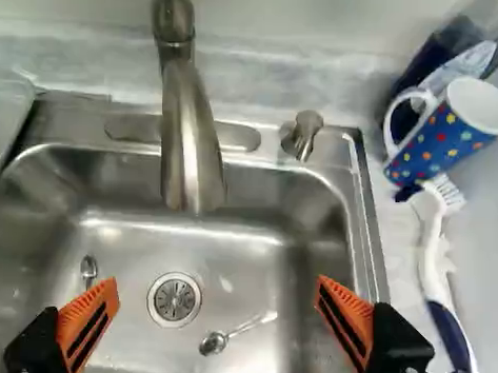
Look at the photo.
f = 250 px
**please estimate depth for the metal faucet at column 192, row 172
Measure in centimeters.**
~17.8 cm

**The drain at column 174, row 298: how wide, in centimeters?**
~11.1 cm

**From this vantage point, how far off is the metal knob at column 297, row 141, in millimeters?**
~408 mm

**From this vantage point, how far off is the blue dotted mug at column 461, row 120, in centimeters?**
~28.1 cm

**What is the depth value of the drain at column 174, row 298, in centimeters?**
~53.5 cm

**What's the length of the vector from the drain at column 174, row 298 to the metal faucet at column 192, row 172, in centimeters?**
~41.2 cm

